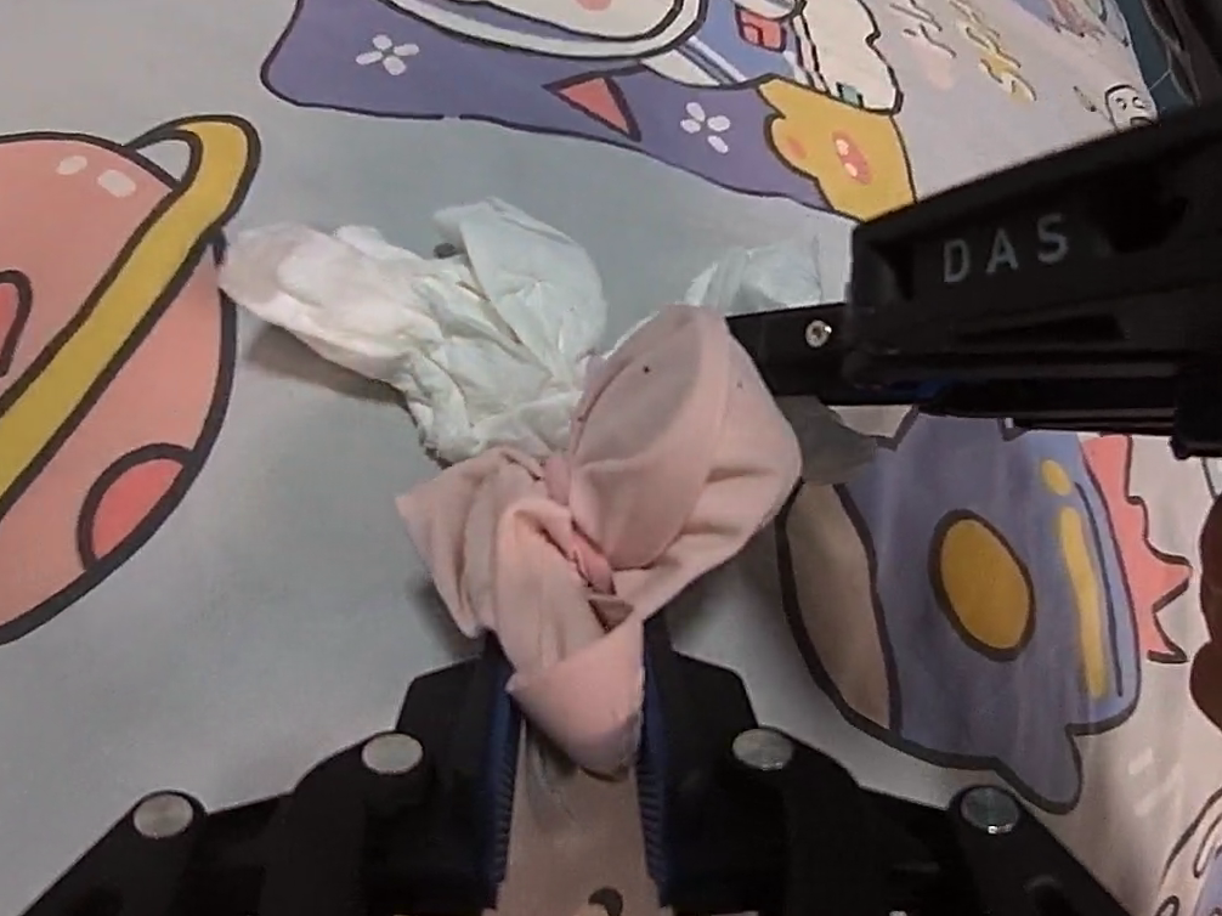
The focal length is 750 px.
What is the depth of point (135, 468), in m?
0.14
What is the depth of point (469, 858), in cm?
6.6
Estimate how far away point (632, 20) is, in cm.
26.3
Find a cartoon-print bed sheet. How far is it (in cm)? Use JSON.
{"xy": [81, 453], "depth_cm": 13.9}
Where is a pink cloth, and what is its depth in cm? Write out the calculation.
Location: (629, 502)
Edges: (500, 640), (793, 431)
Size in pixels = √((793 - 500)² + (640 - 431)²) = 360 px
Actual size ≈ 5.8 cm
Distance from the camera = focal length × actual size / size in pixels = 750 × 5.8 / 360 = 12.1 cm
